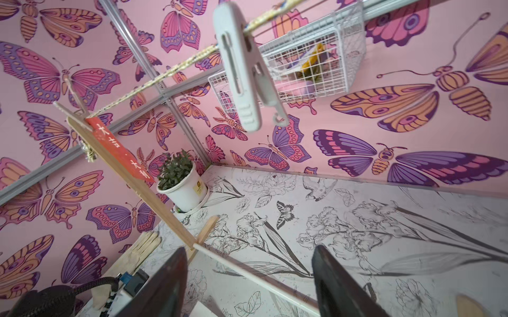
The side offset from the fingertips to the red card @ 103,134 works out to 9.9 inches to the left.
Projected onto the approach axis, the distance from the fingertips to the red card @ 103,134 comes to 8.7 inches.
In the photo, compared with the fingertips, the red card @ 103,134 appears higher.
